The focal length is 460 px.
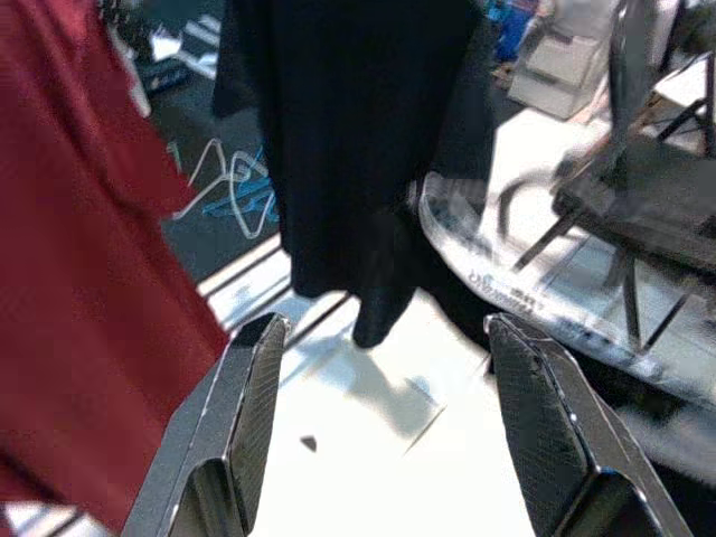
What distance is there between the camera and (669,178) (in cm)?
93.5

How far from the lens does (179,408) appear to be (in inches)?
3.02

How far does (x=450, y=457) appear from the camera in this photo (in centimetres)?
93.3

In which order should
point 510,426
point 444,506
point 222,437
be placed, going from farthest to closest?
point 444,506 > point 510,426 > point 222,437

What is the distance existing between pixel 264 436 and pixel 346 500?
2.926 ft

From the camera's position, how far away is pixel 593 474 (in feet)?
0.218

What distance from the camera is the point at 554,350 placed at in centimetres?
8.6

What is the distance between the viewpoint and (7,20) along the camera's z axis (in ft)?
1.115

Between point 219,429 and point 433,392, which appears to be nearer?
point 219,429

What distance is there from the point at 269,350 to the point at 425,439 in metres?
0.944

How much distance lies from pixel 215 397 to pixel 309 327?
0.930m

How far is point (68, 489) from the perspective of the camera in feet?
1.419

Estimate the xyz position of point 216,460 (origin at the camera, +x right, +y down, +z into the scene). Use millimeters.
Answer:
(-22, 28, 66)

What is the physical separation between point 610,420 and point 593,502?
0.013m

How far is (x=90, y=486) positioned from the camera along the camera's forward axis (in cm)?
44.9

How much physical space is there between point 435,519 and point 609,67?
85.5 centimetres

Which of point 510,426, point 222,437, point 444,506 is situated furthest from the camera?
point 444,506

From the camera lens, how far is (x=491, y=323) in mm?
107

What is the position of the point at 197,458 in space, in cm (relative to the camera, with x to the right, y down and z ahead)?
(-2.4, 2.8, 6.6)

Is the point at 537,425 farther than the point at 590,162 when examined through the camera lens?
No

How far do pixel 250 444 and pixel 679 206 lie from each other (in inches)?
40.66

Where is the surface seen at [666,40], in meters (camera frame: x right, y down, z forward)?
(0.503, -0.378, 0.746)
